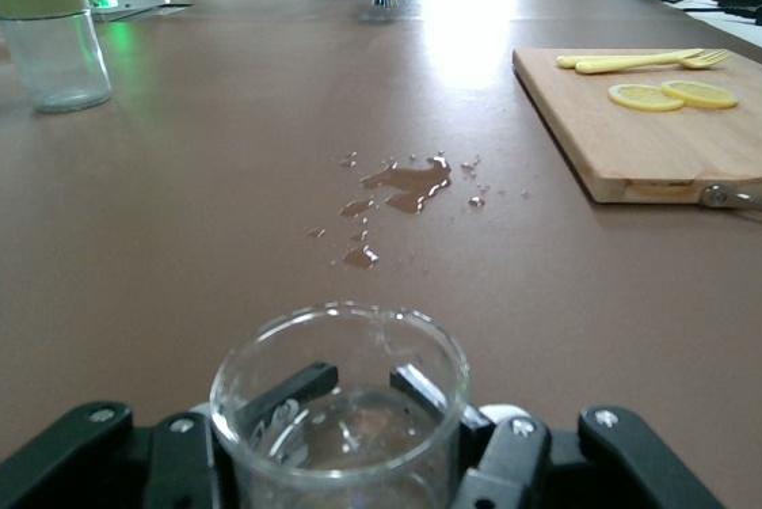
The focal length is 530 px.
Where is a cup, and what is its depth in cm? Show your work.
Location: (309, 435)
Edges: (210, 405), (464, 405)
Size in the image = 464 − 210 = 254 px
Actual size ≈ 5.8 cm
Depth = focal length × actual size / size in the image = 530 × 5.8 / 254 = 12.1 cm
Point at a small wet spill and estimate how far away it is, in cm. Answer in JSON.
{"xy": [354, 209], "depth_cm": 31.0}
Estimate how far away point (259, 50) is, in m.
0.685
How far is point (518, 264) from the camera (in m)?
0.259
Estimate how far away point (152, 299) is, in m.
0.240
